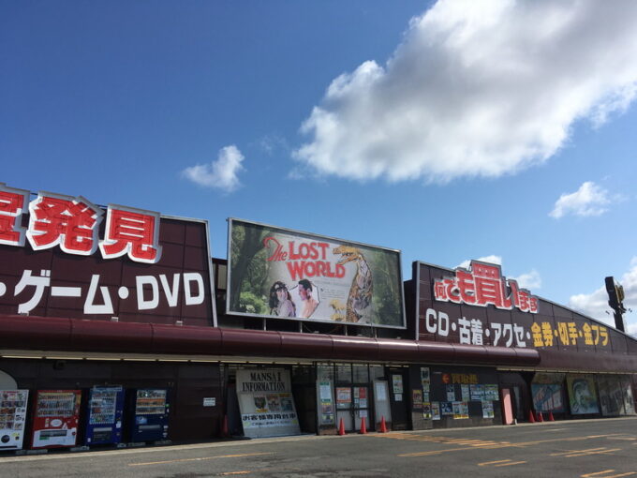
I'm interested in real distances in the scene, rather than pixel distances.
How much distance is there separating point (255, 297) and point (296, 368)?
14.1ft

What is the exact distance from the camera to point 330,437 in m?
20.9

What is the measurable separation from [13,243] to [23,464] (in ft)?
24.0

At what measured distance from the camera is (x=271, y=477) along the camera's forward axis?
10.8m

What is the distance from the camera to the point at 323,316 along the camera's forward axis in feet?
77.8

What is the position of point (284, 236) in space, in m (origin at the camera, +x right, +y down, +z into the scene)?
(-1.61, -0.11, 23.59)

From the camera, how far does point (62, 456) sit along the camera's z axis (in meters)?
15.2

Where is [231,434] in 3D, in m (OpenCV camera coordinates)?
(-3.64, 8.21, 21.05)

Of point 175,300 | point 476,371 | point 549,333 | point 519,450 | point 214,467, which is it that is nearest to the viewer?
point 214,467

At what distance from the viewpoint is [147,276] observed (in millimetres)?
19422

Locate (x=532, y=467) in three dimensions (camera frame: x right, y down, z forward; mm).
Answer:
(5244, 5588, 12266)

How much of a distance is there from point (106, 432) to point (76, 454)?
1459 millimetres

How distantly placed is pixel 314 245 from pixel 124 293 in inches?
365

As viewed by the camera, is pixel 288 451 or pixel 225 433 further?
pixel 225 433

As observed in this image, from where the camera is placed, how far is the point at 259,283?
22.1 m

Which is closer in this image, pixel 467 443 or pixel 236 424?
pixel 467 443

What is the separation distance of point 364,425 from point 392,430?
5.93 ft

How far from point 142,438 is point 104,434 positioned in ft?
4.50

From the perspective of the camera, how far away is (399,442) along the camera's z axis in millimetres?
18375

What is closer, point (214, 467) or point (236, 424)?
point (214, 467)

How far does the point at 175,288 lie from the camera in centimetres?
1995

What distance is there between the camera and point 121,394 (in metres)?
18.1

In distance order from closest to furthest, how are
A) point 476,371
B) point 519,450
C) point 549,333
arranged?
point 519,450, point 476,371, point 549,333
